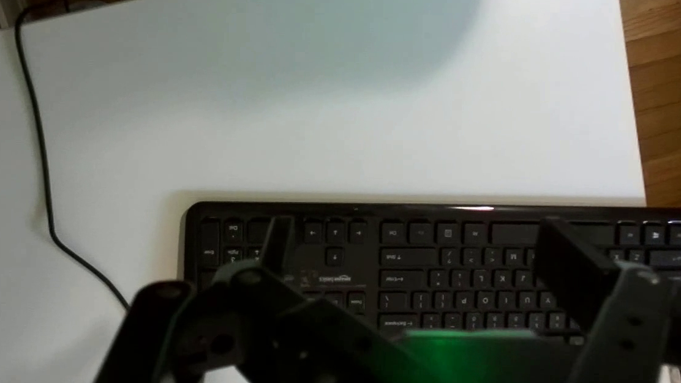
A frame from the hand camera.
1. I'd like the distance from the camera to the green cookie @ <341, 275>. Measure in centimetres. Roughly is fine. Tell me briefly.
I'd need a view that shows the green cookie, and this one doesn't.
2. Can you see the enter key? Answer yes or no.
yes
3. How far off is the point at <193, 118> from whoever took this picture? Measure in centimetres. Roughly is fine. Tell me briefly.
The camera is 36 centimeters from the point at <193, 118>.
